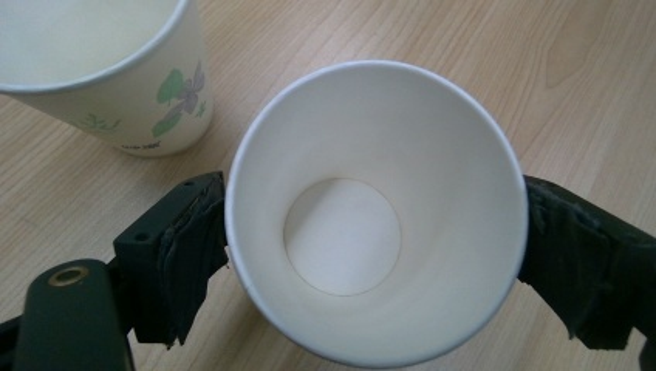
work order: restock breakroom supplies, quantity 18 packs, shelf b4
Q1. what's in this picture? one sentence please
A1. a view down into an empty white paper cup between two dark gripper jaws, with another paper cup with a leafy print beside it on a light wood-grain surface.

Q2. From this vantage point, how far off is the upright paper cup near (375, 209), in cm? Answer in a sentence.
A2. The upright paper cup near (375, 209) lies at roughly 13.4 centimeters from the camera.

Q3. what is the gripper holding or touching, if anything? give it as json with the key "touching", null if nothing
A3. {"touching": "white paper cup"}

Q4. What's the camera depth reading for the surface at (362, 81), in cm? Answer in a sentence.
A4. The range from the camera to the surface at (362, 81) is 8.6 centimeters.

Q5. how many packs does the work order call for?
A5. it calls for 18 packs.

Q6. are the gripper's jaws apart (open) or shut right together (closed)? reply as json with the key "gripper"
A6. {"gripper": "open"}

Q7. What's the distance to the surface at (64, 136) from the camera position, in cm? Answer in a sentence.
A7. In this image, the depth of the surface at (64, 136) is roughly 14.9 centimeters.

